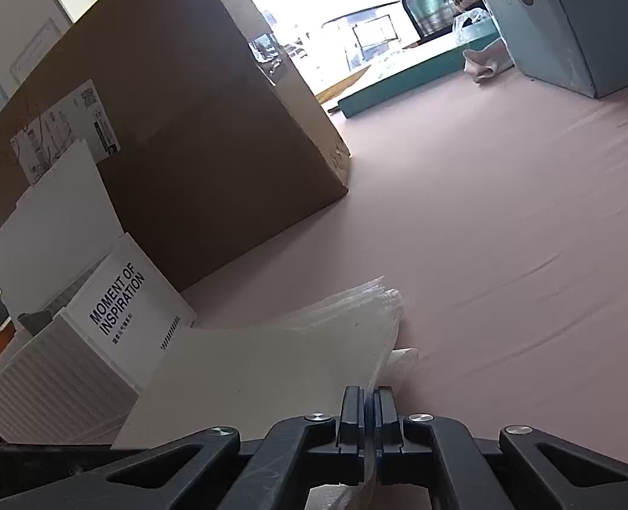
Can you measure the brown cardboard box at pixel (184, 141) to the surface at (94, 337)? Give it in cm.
19.1 cm
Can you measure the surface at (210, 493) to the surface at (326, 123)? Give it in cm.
43.4 cm
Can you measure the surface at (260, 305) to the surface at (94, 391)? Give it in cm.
13.8 cm
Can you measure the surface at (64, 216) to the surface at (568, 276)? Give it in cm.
39.0 cm
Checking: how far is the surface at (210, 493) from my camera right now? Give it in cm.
7.2 cm
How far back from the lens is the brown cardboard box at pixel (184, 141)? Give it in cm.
37.9 cm
